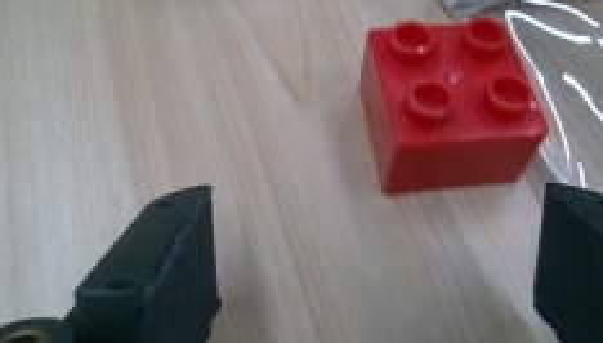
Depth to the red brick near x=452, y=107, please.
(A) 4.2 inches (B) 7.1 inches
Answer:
A
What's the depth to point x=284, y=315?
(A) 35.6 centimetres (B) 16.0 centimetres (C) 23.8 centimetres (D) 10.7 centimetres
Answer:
D
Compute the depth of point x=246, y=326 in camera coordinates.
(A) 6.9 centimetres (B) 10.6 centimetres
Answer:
B
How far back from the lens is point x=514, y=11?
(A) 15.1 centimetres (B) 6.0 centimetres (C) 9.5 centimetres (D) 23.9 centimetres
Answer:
A
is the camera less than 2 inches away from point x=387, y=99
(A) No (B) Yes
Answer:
A
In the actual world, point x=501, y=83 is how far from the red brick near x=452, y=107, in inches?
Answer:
0.5 inches.
